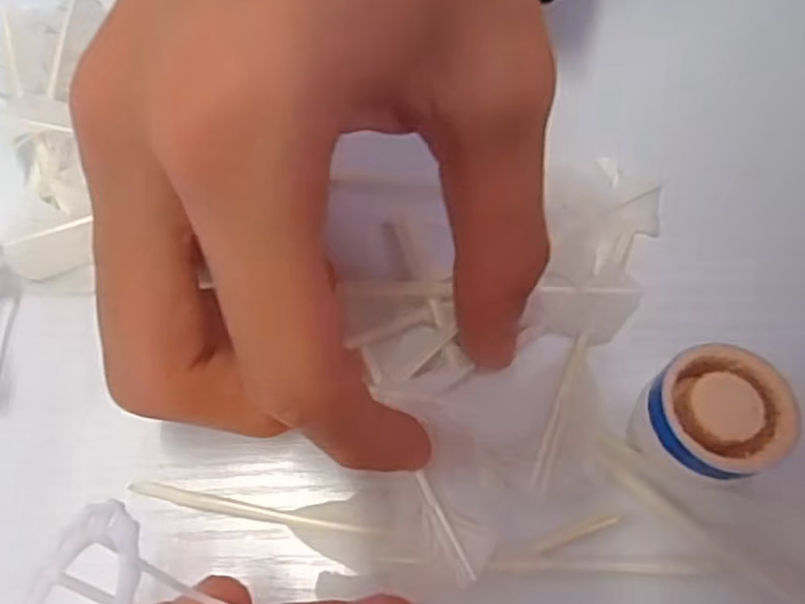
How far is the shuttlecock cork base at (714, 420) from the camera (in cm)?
15.5
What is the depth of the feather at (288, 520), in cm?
16.3
